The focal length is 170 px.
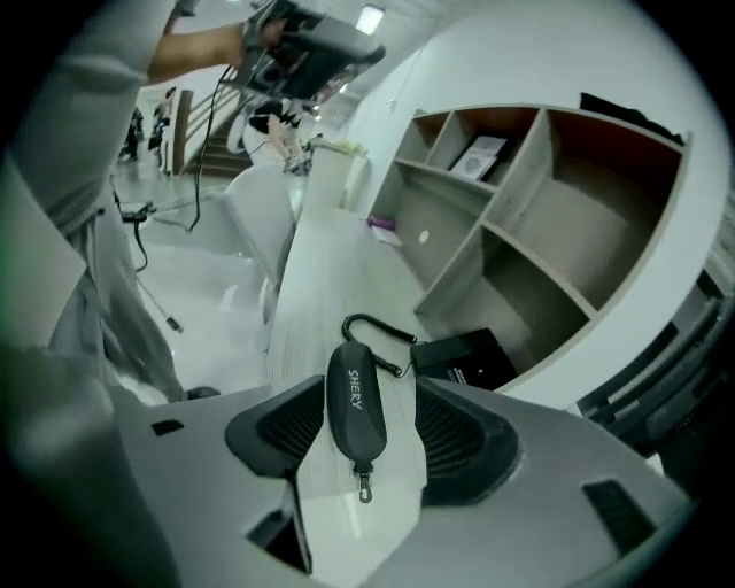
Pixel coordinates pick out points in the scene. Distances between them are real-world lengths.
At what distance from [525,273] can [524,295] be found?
0.048 m

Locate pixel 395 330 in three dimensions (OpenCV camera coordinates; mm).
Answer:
(57, 77, 364)

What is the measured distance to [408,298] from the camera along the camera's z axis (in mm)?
493

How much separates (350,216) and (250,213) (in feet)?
2.101

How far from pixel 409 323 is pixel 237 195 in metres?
0.447

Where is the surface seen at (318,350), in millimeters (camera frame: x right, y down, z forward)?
(-83, 94, 273)

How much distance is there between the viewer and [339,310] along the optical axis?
1.175 ft

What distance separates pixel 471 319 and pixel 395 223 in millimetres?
639

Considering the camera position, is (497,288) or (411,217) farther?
(411,217)

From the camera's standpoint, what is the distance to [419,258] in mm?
660

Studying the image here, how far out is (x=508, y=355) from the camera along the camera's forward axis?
30.8cm

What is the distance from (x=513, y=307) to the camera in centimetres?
31.6

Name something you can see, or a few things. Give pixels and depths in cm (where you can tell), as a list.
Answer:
- pale wood-grain table (301, 288): 36.2 cm
- dark oblong soft glasses case (353, 392)
- flat black box (465, 360): 29.7 cm

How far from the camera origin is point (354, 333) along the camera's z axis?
327 millimetres

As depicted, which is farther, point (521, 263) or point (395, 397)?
point (521, 263)

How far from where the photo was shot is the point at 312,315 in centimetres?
32.3

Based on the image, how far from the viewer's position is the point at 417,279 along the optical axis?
60.7cm

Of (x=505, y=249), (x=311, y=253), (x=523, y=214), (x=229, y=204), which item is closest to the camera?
(x=229, y=204)
